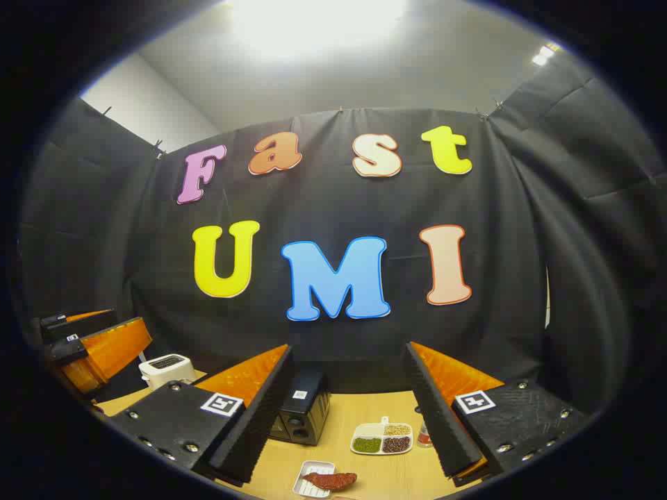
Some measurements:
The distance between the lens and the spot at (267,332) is 68 cm.
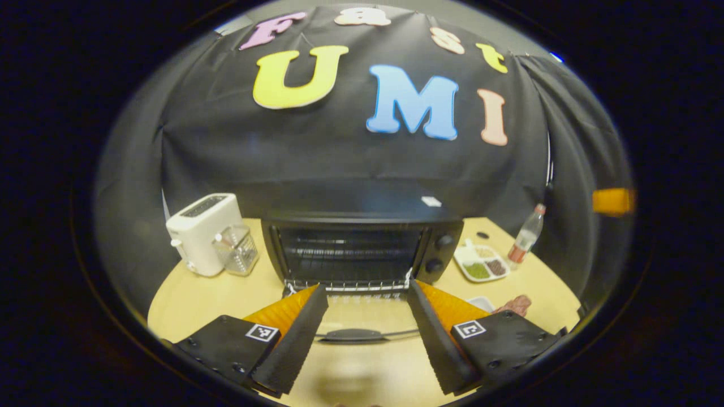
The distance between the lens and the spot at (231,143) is 47 cm.
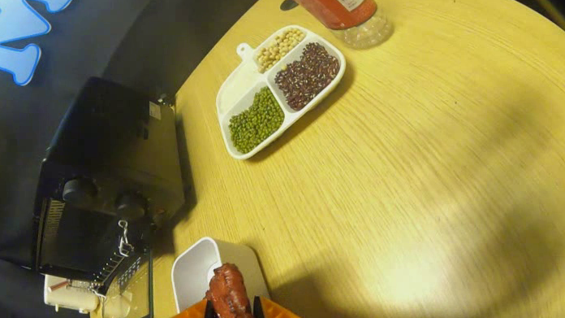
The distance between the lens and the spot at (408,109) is 17 cm.
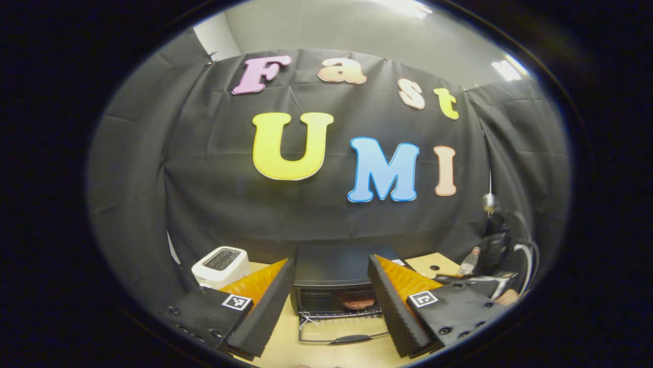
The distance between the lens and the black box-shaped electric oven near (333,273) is 38 cm.
